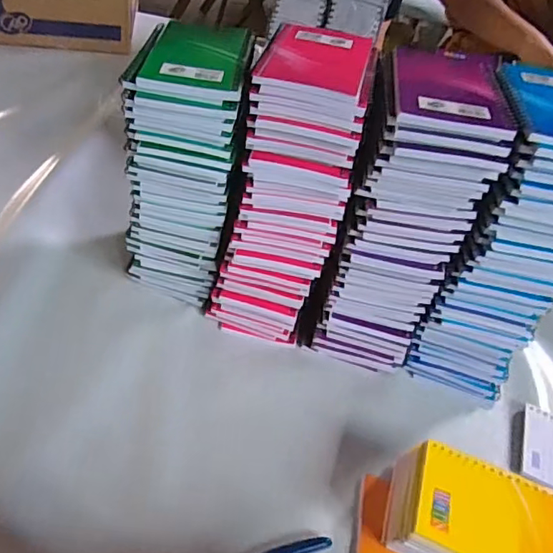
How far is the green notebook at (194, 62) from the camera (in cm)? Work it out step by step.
Edges: (147, 55), (249, 67)
Physical size ~ 8.8 cm
Apparent size = sqrt((249 - 147)**2 + (67 - 55)**2) = 103 px
Focal length ~ 530 px
Distance = focal length * physical size / apparent size = 530 * 8.8 / 103 = 45.3 cm
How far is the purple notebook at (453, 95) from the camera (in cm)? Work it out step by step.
Edges: (392, 105), (514, 119)
Physical size ~ 9.8 cm
Apparent size = sqrt((514 - 392)**2 + (119 - 105)**2) = 123 px
Distance = focal length * physical size / apparent size = 530 * 9.8 / 123 = 42.2 cm
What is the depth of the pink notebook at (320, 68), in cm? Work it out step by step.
Edges: (264, 50), (366, 72)
Physical size ~ 8.7 cm
Apparent size = sqrt((366 - 264)**2 + (72 - 50)**2) = 104 px
Distance = focal length * physical size / apparent size = 530 * 8.7 / 104 = 44.3 cm
